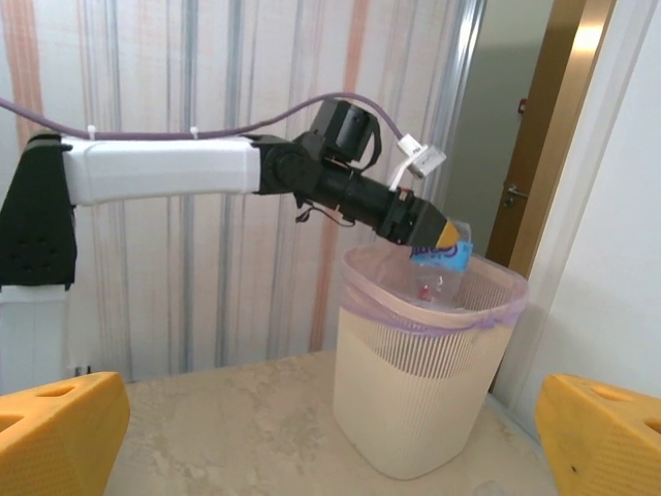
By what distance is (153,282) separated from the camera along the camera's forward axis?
768 mm

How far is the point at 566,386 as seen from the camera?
0.08 metres

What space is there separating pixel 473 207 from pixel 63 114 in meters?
2.27

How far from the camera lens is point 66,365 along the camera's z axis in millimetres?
413

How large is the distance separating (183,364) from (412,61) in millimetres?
789

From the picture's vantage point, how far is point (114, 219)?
2.296ft

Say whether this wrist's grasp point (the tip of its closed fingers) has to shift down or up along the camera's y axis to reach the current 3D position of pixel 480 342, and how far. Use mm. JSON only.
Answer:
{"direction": "down", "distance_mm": 88}

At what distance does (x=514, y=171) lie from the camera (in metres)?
2.03

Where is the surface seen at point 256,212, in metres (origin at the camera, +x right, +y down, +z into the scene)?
(-0.141, -0.066, 0.806)

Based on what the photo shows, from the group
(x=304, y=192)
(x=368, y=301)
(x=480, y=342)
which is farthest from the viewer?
(x=368, y=301)

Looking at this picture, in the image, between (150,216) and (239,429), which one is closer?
(239,429)

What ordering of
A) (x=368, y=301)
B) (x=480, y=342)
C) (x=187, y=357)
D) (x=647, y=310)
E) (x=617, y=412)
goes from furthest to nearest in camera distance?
1. (x=187, y=357)
2. (x=647, y=310)
3. (x=368, y=301)
4. (x=480, y=342)
5. (x=617, y=412)

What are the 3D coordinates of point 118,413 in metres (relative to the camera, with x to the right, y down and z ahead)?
(-0.048, 0.038, 0.092)

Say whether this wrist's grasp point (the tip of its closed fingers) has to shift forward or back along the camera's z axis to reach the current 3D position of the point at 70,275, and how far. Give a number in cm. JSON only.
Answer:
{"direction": "forward", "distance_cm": 27.0}

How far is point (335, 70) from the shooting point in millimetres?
770

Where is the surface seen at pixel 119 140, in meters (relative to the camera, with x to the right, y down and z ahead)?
(-0.194, -0.098, 0.375)

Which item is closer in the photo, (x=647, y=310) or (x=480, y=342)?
(x=480, y=342)

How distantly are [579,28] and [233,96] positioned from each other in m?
0.62

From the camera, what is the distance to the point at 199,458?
61.1 centimetres

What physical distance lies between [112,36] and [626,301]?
0.91m

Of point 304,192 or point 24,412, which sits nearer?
point 24,412

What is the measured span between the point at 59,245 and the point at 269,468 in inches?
17.60

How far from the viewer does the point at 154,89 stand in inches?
25.85

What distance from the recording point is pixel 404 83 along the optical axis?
84.0cm

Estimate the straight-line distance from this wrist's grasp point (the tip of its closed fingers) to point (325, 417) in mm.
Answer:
682

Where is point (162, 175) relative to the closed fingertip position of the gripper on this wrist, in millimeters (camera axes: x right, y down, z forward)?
(-158, -101, 292)

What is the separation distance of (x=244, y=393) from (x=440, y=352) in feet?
1.34
